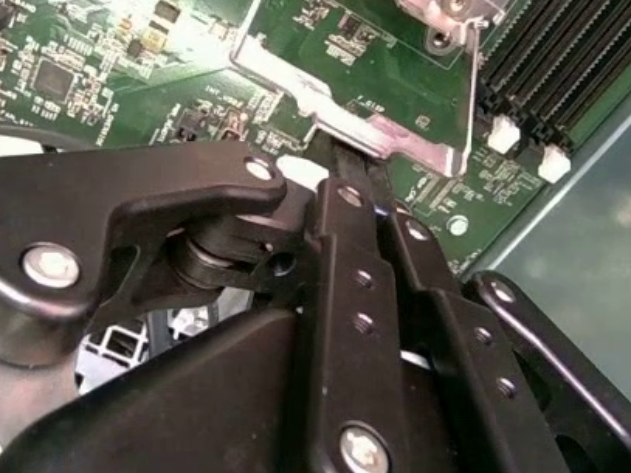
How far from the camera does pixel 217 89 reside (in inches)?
7.72

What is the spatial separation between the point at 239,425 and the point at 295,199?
0.068 m

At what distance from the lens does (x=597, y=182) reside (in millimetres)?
199

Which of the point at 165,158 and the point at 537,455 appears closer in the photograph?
the point at 537,455

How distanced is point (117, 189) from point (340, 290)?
0.116ft

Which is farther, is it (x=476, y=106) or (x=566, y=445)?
(x=476, y=106)

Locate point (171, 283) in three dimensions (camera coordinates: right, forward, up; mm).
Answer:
(-25, 109, -8)

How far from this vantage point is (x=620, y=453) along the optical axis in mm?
97

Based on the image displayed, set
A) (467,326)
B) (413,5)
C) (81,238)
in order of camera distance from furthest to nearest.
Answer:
(413,5), (467,326), (81,238)

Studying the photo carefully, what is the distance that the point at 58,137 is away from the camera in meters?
0.196

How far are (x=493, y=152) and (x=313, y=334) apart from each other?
5.90 inches

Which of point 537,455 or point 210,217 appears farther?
point 210,217

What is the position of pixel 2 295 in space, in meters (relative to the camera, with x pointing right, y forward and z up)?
(-0.033, 0.064, -0.006)

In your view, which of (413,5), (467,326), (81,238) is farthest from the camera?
(413,5)

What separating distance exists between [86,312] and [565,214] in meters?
0.176

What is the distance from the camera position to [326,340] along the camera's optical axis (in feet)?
0.254

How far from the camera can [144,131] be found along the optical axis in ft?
0.670

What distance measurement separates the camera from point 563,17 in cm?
18.2

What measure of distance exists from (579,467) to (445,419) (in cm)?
3.3

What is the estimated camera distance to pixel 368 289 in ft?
0.306

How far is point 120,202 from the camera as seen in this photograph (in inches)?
3.39

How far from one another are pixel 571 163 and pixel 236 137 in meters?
0.114

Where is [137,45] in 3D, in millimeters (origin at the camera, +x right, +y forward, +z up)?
(-55, 186, 59)
